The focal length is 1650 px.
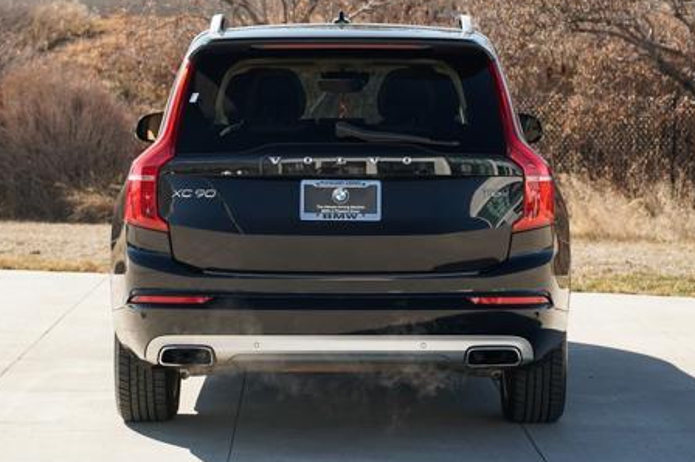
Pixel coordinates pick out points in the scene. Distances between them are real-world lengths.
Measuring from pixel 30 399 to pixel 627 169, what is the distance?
13.8 metres

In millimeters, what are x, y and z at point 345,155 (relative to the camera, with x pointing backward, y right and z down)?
(-6817, -10, -311)

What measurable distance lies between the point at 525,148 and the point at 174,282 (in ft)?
5.21

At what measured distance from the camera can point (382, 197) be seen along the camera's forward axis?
6840mm

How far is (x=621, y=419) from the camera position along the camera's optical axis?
26.4 ft

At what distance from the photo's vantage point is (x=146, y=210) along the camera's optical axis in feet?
22.8

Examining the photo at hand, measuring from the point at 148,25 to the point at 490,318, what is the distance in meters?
18.3

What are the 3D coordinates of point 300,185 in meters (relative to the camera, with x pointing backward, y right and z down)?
(-6.84, -0.20, -0.19)

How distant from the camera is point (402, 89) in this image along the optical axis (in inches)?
292

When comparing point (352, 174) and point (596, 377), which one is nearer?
point (352, 174)

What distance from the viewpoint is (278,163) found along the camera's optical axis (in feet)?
22.3

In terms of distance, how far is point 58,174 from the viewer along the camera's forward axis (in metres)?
22.5

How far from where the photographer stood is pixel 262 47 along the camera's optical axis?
23.5 feet

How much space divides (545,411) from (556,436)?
0.57 ft

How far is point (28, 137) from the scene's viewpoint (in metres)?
22.5

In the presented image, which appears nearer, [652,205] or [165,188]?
[165,188]

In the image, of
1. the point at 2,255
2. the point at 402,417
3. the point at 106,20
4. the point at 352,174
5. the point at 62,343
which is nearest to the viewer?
the point at 352,174

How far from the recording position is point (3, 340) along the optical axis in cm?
1028

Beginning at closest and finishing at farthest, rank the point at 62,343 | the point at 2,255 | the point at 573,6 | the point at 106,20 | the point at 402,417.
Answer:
1. the point at 402,417
2. the point at 62,343
3. the point at 2,255
4. the point at 573,6
5. the point at 106,20

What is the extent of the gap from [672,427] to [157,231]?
2.68 meters

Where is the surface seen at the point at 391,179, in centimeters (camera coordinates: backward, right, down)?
(-685, 18, -22)

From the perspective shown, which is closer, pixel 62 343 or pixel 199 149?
pixel 199 149

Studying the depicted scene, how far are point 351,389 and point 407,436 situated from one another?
1.25 meters
